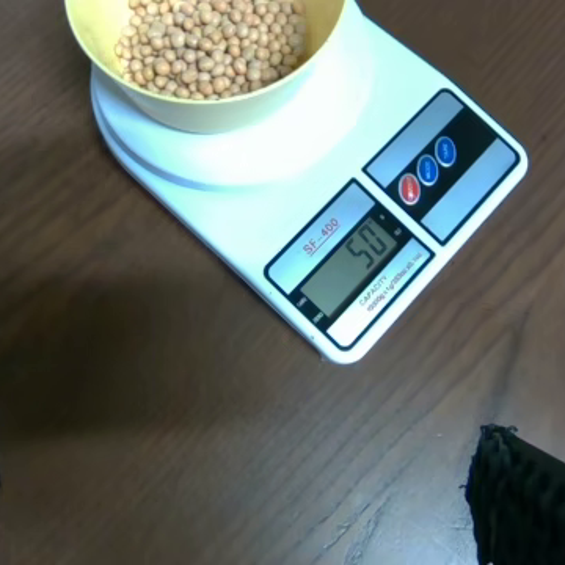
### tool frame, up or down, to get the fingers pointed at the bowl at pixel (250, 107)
Up.

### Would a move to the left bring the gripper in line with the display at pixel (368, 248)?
No.

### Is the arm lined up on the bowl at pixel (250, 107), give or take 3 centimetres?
No.

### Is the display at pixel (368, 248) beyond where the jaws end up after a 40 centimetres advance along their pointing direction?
No.

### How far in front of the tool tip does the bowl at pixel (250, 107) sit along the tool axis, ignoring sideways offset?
5.8 inches.

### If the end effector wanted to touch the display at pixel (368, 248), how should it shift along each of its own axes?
Right 2.5 inches, down 0.9 inches, forward 6.3 inches.

